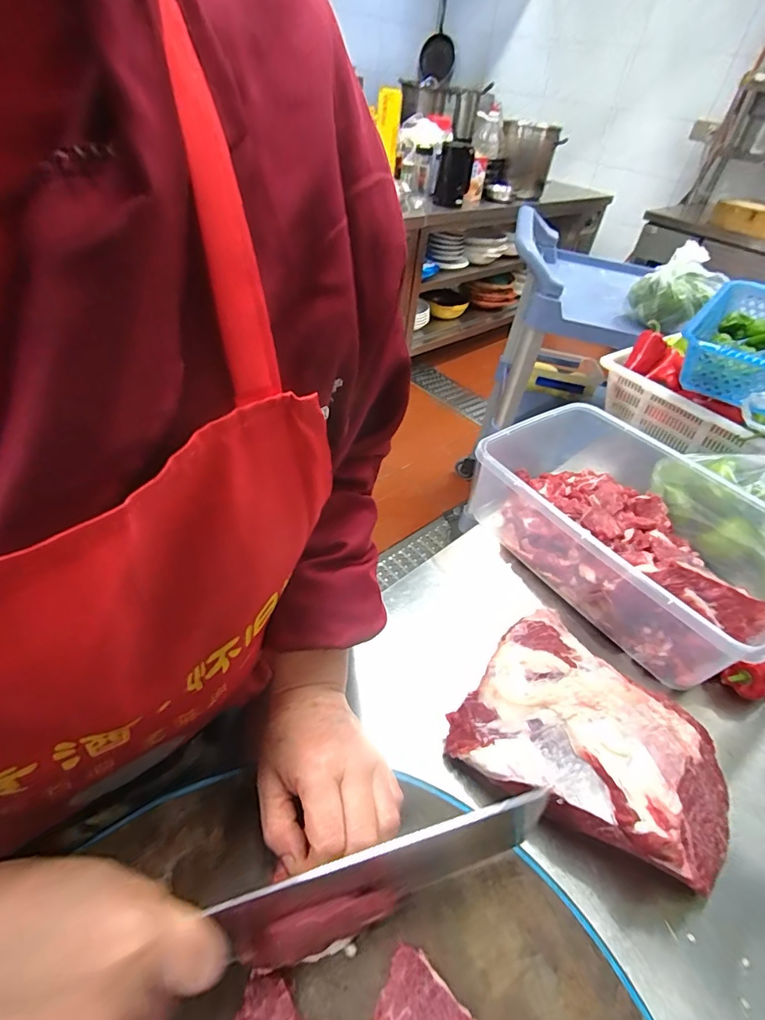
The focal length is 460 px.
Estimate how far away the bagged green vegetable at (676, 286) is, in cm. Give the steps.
Edges: (635, 322), (707, 251)
True span ≈ 20.6 cm
Span in the image = √((707 - 635)² + (322 - 251)²) = 101 px
Distance from the camera = focal length · true span / span in the image = 460 · 20.6 / 101 = 93.8 cm
